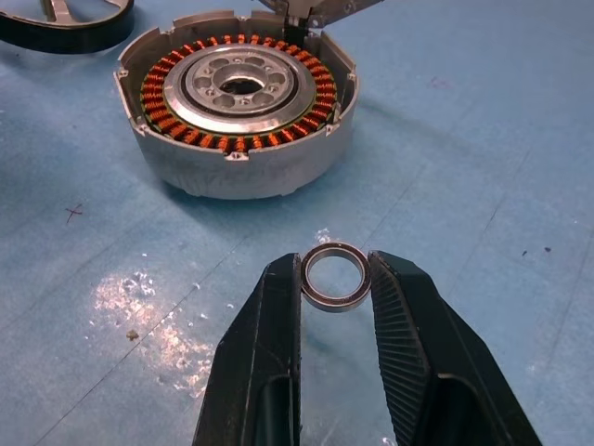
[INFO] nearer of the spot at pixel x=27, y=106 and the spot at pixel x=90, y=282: The spot at pixel x=90, y=282.
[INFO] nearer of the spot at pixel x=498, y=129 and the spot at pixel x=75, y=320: The spot at pixel x=75, y=320.
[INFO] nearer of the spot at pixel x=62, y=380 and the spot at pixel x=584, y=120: The spot at pixel x=62, y=380.
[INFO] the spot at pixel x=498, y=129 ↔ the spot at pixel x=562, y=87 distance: 69 millimeters.
